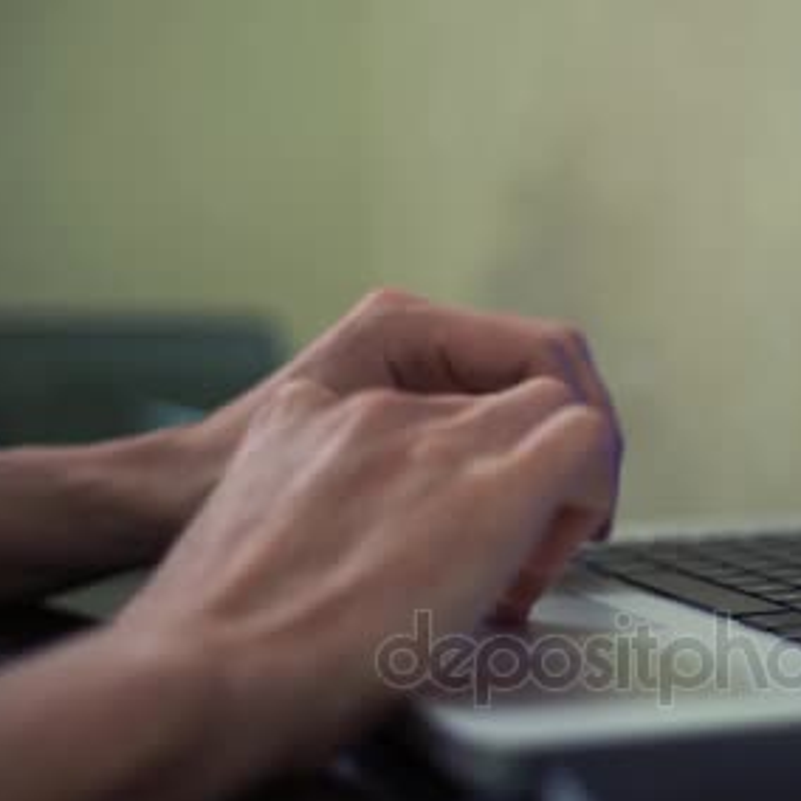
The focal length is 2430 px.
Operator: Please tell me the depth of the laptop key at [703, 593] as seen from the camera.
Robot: 0.649 m
